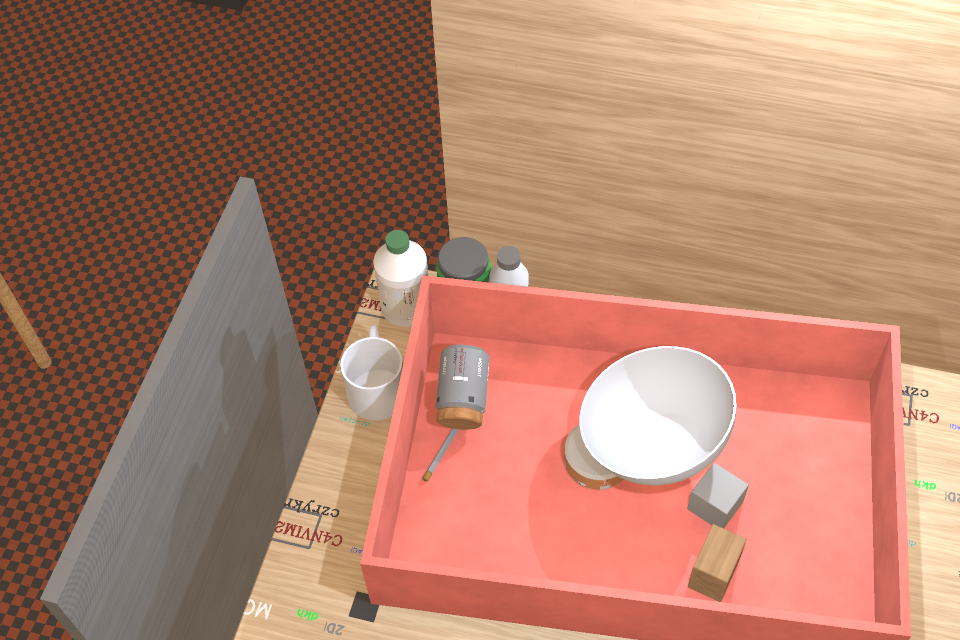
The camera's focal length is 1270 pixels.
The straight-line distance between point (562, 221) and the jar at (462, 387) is 2 feet.
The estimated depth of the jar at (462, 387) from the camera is 5 feet.
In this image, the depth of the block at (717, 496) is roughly 5 feet.
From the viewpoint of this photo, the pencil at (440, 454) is 5 feet away.
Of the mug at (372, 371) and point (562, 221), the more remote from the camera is point (562, 221).
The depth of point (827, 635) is 5 feet.
